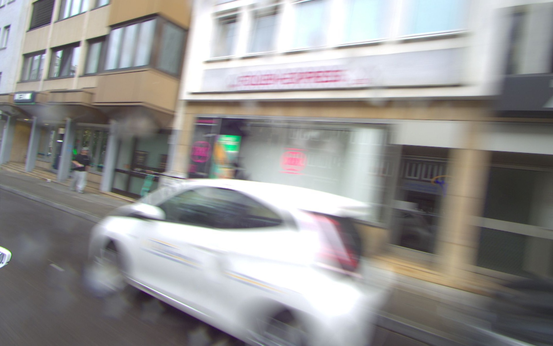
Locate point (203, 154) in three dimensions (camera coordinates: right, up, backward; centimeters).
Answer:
(-211, 73, -811)

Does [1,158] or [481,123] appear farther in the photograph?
[1,158]

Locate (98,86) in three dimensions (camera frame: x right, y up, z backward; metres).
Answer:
(-6.03, 3.06, -9.53)

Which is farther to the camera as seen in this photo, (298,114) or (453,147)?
(298,114)

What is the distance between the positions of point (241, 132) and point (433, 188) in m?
5.65

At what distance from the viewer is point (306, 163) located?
7208mm

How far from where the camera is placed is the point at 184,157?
8.50 meters

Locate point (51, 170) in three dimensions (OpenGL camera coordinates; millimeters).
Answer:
(-12161, 510, -15244)

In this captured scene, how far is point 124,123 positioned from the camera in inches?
395

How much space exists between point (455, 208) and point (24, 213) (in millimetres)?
9245

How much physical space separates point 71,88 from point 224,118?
945 centimetres

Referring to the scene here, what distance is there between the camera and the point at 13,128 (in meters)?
16.3

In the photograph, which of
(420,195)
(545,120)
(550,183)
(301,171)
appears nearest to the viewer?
(545,120)

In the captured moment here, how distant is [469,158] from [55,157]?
18363 mm

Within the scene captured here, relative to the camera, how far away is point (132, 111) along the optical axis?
28.9 ft

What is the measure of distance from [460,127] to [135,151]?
32.2 ft

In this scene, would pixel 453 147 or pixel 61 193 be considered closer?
pixel 453 147

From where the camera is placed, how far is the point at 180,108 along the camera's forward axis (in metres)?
8.87

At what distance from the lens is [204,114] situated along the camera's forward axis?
27.1 ft

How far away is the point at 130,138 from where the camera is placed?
11.1m

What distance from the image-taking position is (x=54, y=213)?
23.2ft

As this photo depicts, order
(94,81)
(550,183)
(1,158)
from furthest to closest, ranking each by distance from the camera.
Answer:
(1,158) > (94,81) > (550,183)

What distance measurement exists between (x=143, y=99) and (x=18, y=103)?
29.8 ft
